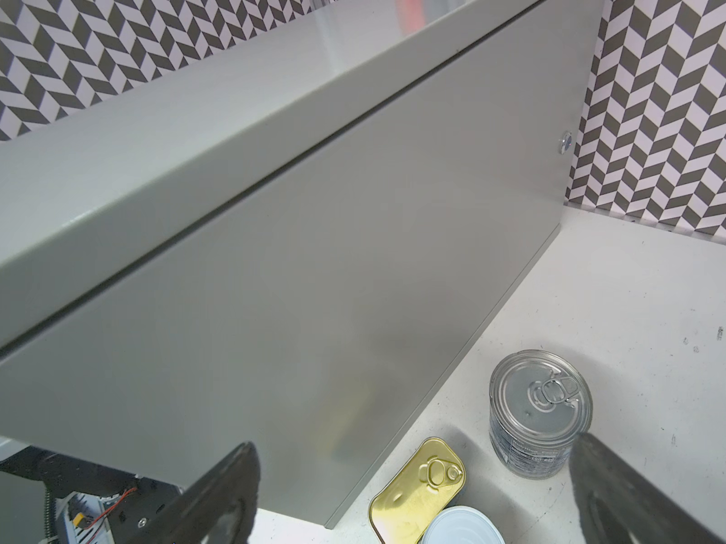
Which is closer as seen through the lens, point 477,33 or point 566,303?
point 477,33

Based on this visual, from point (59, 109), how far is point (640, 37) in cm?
84.7

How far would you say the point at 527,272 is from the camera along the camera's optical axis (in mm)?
457

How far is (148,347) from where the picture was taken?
145 millimetres

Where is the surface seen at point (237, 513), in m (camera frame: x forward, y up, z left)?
(0.085, -0.062, 0.033)

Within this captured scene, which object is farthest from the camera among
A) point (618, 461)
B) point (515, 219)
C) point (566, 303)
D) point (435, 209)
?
point (566, 303)

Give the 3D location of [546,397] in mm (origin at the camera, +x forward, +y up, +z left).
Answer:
(243, -104, -163)

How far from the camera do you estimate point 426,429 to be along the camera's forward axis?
362 millimetres

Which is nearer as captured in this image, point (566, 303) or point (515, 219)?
point (515, 219)

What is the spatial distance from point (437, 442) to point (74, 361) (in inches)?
11.33

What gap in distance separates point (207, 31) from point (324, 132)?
65.0cm

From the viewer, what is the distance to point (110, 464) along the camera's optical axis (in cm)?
15.4

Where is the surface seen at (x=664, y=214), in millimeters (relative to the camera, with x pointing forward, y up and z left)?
(445, 95, -508)

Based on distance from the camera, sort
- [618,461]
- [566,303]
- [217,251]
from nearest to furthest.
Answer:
[618,461]
[217,251]
[566,303]

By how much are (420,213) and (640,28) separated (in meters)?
0.426

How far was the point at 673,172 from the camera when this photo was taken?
409 millimetres

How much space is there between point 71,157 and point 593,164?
25.27 inches

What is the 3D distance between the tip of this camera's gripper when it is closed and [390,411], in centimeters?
25.1

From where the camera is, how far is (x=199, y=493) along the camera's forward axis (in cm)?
7.2

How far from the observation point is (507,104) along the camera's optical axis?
250 millimetres

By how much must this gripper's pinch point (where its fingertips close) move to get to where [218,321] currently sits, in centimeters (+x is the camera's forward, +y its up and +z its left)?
(6.9, 3.2, 8.2)

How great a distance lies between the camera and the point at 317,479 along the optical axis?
0.277m

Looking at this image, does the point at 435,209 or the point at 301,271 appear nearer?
the point at 301,271

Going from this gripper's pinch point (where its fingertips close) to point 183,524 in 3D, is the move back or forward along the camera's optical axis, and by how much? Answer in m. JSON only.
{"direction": "back", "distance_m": 0.024}

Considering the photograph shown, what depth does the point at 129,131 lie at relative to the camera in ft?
0.600

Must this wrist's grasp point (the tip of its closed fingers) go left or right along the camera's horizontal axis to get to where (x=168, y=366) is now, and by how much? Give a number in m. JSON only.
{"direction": "left", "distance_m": 0.101}

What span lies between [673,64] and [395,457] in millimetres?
594
